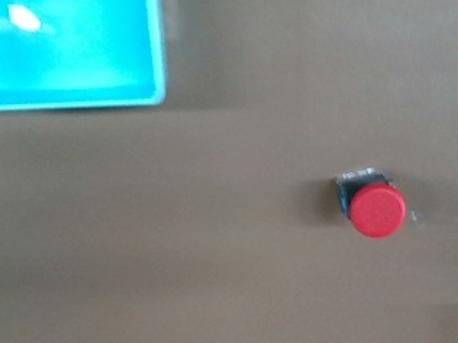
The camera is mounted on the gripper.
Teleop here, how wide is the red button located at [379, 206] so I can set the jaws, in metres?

0.040

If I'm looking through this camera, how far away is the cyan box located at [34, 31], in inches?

16.2

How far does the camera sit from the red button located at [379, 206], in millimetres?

384

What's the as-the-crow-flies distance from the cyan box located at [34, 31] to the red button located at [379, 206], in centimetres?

28.2

